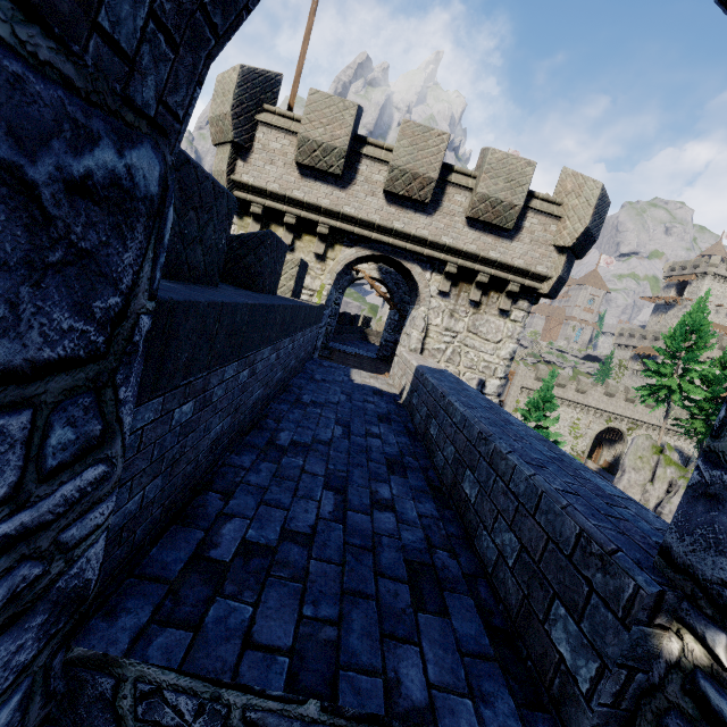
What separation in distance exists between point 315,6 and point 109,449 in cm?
1393

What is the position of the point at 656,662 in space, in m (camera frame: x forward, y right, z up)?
(1.79, 1.44, -1.48)

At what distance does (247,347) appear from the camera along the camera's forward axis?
11.7ft

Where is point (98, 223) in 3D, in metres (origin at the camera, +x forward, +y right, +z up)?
(1.19, -0.87, 0.46)

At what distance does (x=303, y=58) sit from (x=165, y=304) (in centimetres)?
1246

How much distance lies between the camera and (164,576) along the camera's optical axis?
226 centimetres

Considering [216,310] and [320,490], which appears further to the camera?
[320,490]

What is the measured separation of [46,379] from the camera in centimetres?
116

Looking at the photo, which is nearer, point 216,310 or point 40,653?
point 40,653

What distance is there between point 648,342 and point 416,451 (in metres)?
82.0

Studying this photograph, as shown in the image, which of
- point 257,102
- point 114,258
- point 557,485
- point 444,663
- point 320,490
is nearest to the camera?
point 114,258

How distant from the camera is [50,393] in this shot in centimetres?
119

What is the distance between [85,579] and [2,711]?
459 millimetres

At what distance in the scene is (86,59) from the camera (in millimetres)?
986

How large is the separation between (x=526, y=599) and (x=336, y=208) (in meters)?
10.1

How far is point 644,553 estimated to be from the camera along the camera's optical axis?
6.79 feet

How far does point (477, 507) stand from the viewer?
3.64 meters

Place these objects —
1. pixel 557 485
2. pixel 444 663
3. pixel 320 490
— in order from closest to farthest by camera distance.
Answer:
pixel 444 663 → pixel 557 485 → pixel 320 490

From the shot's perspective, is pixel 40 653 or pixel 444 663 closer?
pixel 40 653

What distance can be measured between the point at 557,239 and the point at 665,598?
35.8ft

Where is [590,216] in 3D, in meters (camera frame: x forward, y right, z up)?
(10.11, 6.30, 4.09)

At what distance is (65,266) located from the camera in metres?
1.11

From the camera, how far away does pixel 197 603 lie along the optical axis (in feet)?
7.06
